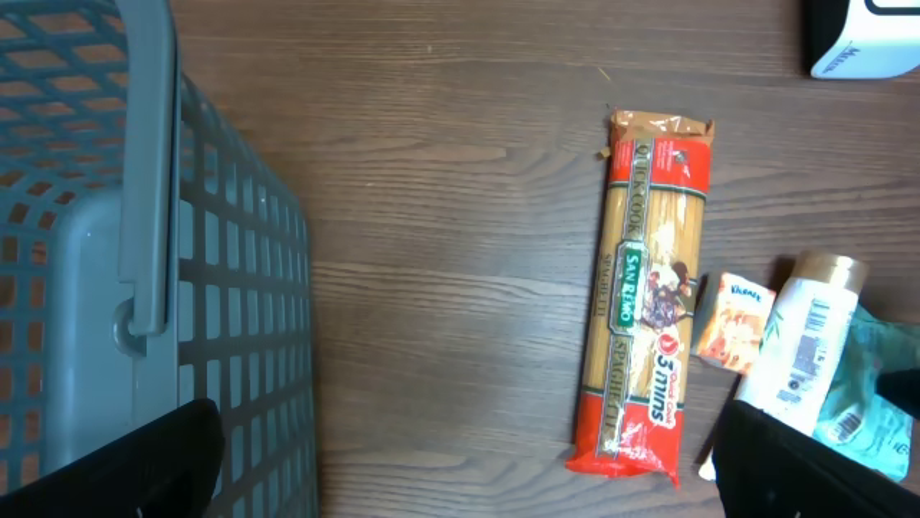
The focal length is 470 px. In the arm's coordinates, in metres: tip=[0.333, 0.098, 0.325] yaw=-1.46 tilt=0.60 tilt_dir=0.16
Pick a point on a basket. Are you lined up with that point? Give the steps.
Basket: pixel (154, 264)
Where the gripper would land if lowered straight down: (473, 349)
Offset right in the picture ~ -0.105 m
Offset up in the picture ~ 0.040 m
Picture right, in the arm's axes = (cos(yaw), sin(yaw)) = (cos(-1.46), sin(-1.46)) = (0.111, -0.994)
Picture up, in the arm's axes = (-sin(yaw), cos(yaw)) = (0.994, 0.111)
Move = offset right * picture right + offset up * picture up = -0.105 * (0.111, -0.994) + 0.040 * (0.994, 0.111) = (0.028, 0.109) m
New position = tip + move = (0.333, 0.098) + (0.028, 0.109) = (0.361, 0.207) m
Length of the move = sqrt(0.028**2 + 0.109**2) = 0.113 m
Lined up (within 0.02 m)? 0.113 >= 0.02, so no
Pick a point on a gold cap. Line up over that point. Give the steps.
Gold cap: pixel (831, 268)
Where the gripper would land if lowered straight down: (473, 349)
Offset right in the picture ~ 0.288 m
Offset up in the picture ~ 0.068 m
Picture right, in the arm's axes = (cos(yaw), sin(yaw)) = (cos(-1.46), sin(-1.46)) = (0.111, -0.994)
Picture up, in the arm's axes = (-sin(yaw), cos(yaw)) = (0.994, 0.111)
Move = offset right * picture right + offset up * picture up = 0.288 * (0.111, -0.994) + 0.068 * (0.994, 0.111) = (0.100, -0.279) m
New position = tip + move = (0.333, 0.098) + (0.100, -0.279) = (0.433, -0.181) m
Length of the move = sqrt(0.100**2 + (-0.279)**2) = 0.296 m
Lined up already (within 0.02 m)? 0.296 >= 0.02, so no
